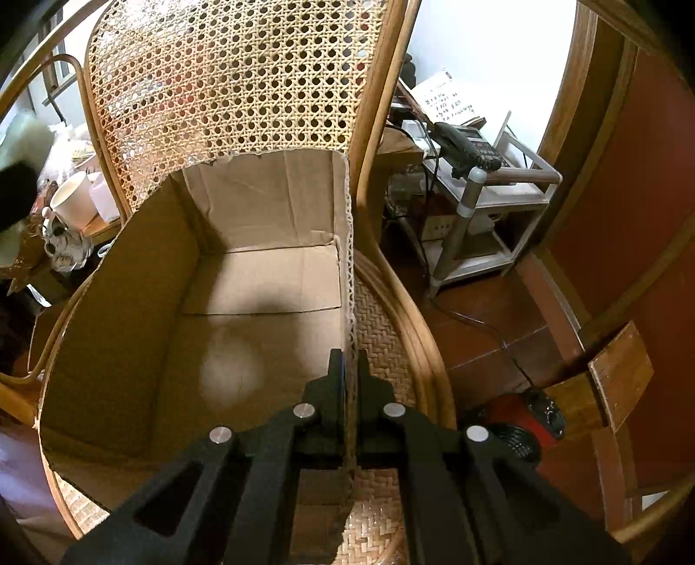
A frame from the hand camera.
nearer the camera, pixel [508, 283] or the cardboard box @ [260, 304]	The cardboard box @ [260, 304]
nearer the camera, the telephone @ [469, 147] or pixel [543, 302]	The telephone @ [469, 147]
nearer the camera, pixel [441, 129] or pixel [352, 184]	Pixel [352, 184]
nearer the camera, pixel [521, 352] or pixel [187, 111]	Pixel [187, 111]
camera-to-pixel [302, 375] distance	0.191 meters
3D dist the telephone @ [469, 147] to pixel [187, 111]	0.523 meters
